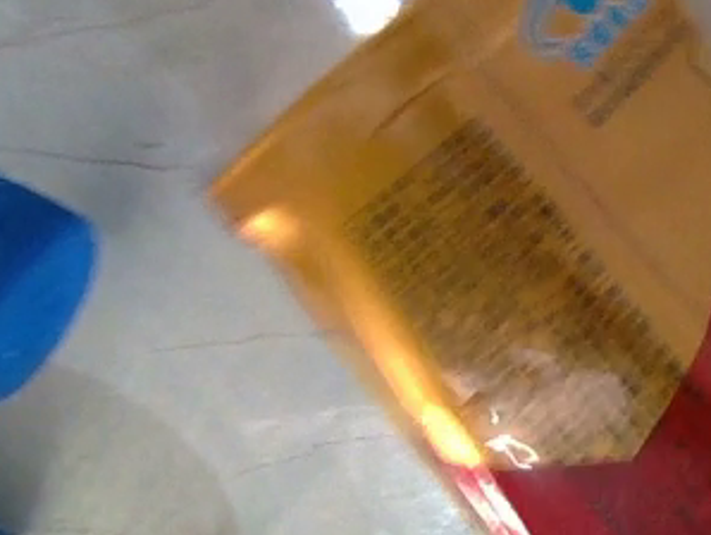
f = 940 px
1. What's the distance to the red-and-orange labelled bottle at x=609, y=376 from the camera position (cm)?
About 9.2 centimetres.
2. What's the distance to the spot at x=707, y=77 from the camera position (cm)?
About 9.7 centimetres.
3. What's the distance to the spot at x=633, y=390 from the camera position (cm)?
About 9.2 centimetres.
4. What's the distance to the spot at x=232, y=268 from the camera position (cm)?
About 16.5 centimetres.
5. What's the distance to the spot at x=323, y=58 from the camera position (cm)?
About 14.6 centimetres.
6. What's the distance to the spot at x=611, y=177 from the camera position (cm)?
About 9.2 centimetres.
